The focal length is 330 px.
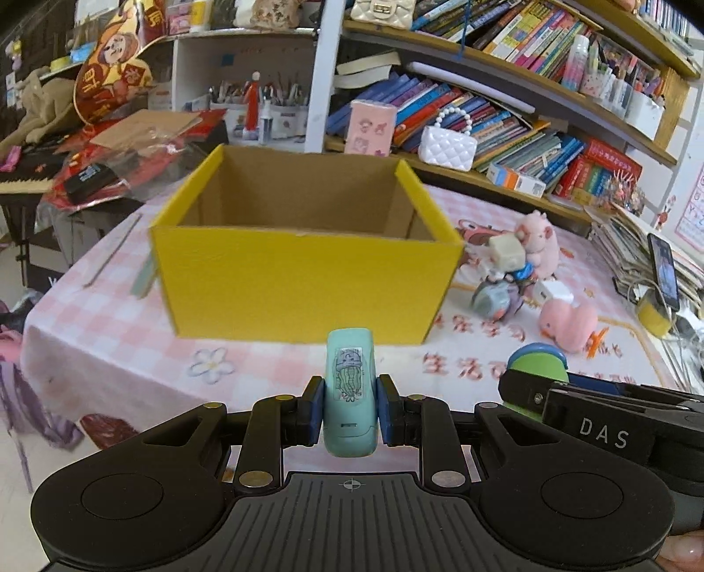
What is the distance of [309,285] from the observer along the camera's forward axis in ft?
0.853

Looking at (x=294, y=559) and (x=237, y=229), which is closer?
(x=294, y=559)

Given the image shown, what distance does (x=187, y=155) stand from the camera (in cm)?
54.3

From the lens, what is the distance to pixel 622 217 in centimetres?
55.7

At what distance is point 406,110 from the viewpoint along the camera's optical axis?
657 millimetres

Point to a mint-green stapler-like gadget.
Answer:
[350,392]

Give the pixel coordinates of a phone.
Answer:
[665,271]

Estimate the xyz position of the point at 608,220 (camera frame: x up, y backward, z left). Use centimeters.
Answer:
(21.6, -64.5, -66.0)

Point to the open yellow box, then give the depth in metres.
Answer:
(304, 282), 0.258 metres

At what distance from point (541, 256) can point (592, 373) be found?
187 millimetres

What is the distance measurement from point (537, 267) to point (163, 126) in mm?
788

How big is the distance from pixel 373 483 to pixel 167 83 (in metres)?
0.993

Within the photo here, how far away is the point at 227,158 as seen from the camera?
0.366 metres

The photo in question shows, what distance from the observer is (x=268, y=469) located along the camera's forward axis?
0.208ft

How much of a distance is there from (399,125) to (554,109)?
44.0cm

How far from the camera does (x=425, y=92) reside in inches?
24.56

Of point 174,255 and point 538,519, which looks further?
point 174,255

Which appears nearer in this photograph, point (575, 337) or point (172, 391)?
point (172, 391)

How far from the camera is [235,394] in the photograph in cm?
24.8

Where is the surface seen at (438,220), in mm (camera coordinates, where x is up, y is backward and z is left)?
(75, -284, -76)
